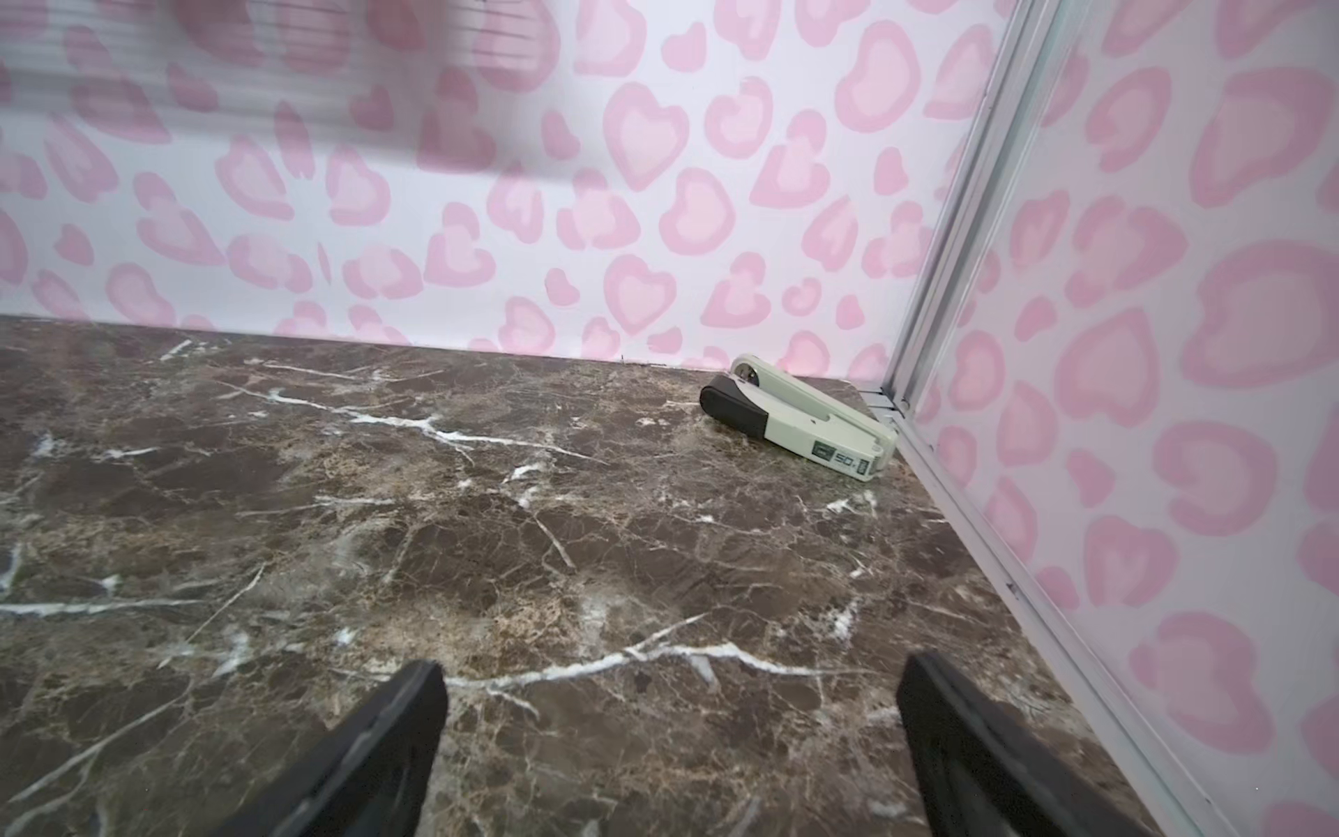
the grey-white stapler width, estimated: 2.1 in.
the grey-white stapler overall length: 5.7 in.
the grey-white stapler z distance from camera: 14.1 in.
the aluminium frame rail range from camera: 16.6 in.
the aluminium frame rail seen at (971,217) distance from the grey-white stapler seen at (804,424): 9.8 in.
